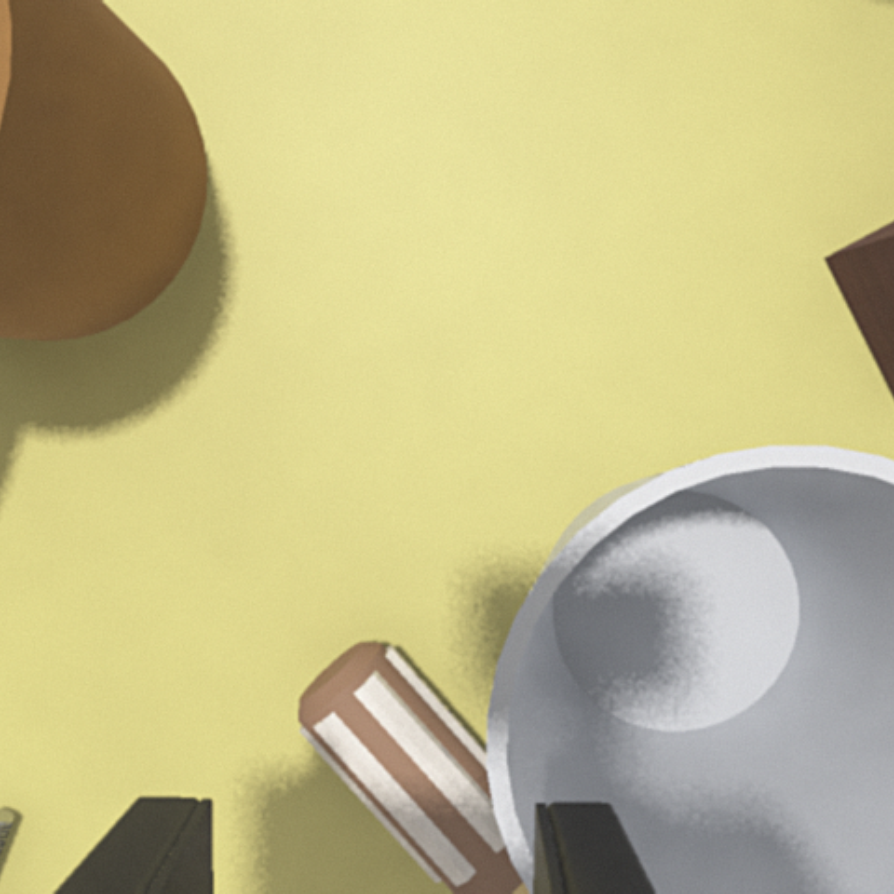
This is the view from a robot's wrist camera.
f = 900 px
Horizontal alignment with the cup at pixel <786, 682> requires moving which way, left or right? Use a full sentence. To bring the tool in line with the cup at pixel <786, 682>, nudge it right.
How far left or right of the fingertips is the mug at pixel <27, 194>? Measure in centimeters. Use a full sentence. Laterally, the mug at pixel <27, 194> lies away from the gripper tips by 5.1 centimeters to the left.
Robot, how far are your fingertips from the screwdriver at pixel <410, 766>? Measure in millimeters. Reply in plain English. Straight-line range from the fingertips to the screwdriver at pixel <410, 766>: 69 millimeters.
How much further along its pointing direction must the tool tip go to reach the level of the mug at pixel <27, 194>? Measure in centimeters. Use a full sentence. Measured along the approach axis, the fingertips are short of the mug at pixel <27, 194> by 2.0 centimeters.
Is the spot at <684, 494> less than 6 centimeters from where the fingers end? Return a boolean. False
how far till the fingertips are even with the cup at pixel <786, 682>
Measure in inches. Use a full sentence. The cup at pixel <786, 682> lies ahead of the gripper tips, along the gripper axis, by 3.2 inches.
